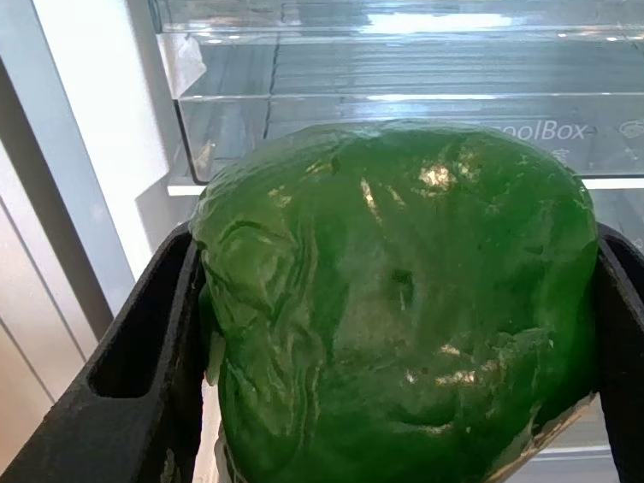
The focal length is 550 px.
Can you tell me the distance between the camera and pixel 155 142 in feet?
1.254

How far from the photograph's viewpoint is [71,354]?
1.801ft

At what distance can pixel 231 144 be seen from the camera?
0.378 m

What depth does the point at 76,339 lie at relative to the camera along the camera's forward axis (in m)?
0.537

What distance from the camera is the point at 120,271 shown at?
45.3cm
